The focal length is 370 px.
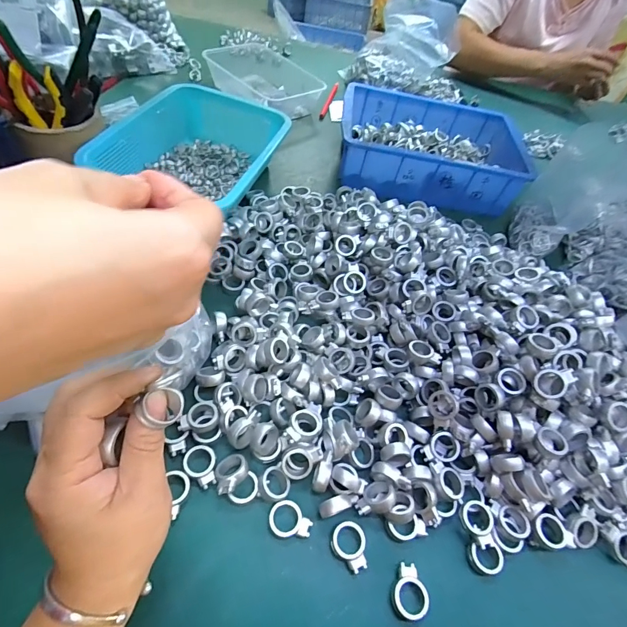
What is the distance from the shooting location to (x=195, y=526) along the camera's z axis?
288mm

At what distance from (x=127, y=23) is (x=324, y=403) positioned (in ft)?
2.539

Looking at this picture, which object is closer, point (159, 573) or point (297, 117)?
point (159, 573)

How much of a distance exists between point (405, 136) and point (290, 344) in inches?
18.55

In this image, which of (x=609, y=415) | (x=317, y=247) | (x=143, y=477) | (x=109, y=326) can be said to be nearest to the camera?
(x=109, y=326)

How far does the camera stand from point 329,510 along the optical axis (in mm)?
294

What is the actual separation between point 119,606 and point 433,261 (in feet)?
1.364

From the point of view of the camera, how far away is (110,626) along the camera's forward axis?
191 millimetres

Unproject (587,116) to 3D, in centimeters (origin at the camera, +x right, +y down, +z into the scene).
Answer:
(71.7, -51.7, 97.9)

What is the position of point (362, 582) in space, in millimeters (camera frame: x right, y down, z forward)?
(37, 205, 284)

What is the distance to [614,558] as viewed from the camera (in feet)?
1.027

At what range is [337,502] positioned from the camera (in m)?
0.297

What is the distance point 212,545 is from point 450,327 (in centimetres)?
29.8

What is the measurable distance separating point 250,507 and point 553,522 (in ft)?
0.822

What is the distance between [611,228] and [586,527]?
0.412 metres

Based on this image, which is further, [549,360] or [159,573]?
[549,360]

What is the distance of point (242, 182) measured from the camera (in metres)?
0.462

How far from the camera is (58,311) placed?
9.4cm

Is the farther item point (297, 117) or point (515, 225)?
point (297, 117)

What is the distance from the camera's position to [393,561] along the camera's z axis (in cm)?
29.4

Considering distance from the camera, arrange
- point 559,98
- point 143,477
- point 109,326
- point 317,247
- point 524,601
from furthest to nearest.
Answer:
point 559,98 > point 317,247 > point 524,601 > point 143,477 > point 109,326

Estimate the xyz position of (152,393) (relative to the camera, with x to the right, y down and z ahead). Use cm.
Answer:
(-8.9, 4.4, 20.7)

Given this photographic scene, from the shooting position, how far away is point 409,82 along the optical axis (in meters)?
0.782
